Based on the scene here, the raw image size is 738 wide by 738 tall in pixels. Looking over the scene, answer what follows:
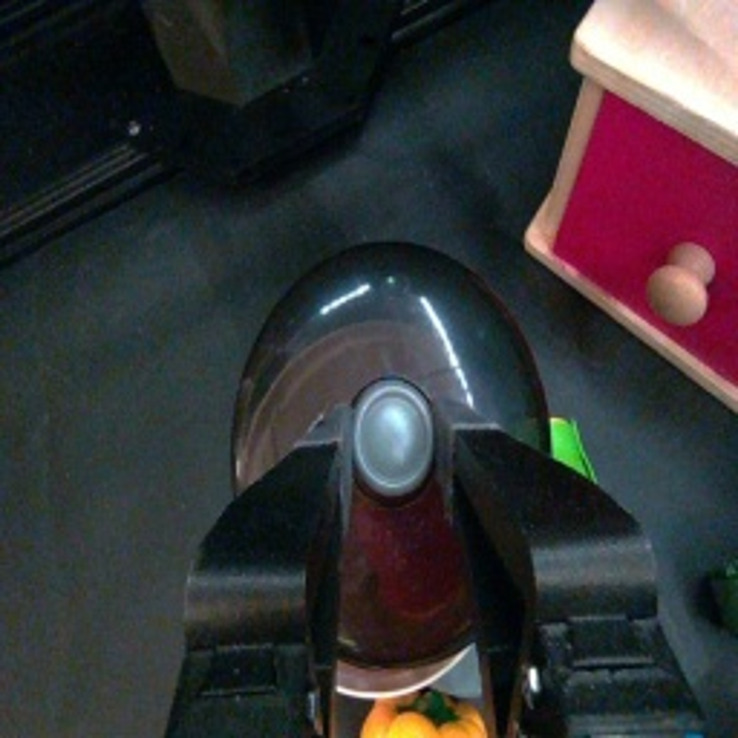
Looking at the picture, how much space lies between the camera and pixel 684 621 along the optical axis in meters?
0.206

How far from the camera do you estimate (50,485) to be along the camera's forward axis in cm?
26.0

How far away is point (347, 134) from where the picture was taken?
1.053 feet

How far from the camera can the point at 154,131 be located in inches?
11.93

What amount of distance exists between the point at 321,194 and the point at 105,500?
19.3cm

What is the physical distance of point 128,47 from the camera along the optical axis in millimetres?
346

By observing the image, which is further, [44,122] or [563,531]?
[44,122]

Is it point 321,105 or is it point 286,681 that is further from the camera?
point 321,105

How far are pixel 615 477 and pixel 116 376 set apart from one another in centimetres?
28.9

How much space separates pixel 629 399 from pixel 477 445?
0.580 feet

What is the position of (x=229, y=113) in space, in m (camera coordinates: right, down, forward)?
(-0.095, -0.126, 0.300)

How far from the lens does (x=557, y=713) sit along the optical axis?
6.5 centimetres

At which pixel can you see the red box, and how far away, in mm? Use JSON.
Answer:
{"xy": [678, 203], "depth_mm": 192}

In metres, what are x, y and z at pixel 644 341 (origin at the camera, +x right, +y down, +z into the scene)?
(0.151, -0.010, 0.248)

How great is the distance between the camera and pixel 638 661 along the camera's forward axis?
0.067 metres

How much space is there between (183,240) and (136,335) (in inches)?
2.26

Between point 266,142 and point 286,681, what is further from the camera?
point 266,142

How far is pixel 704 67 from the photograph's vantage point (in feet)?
0.547
